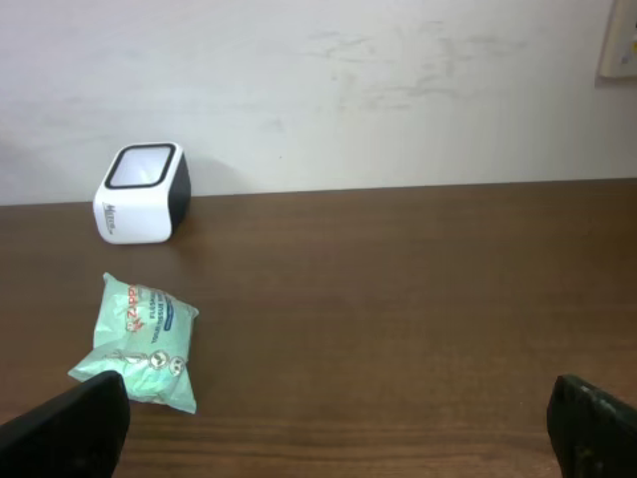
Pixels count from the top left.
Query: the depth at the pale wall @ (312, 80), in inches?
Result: 21.8in
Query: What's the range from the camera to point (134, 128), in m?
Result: 0.603m
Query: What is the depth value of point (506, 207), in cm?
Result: 54.6cm
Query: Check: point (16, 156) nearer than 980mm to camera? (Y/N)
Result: Y
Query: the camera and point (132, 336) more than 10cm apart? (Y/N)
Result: Y
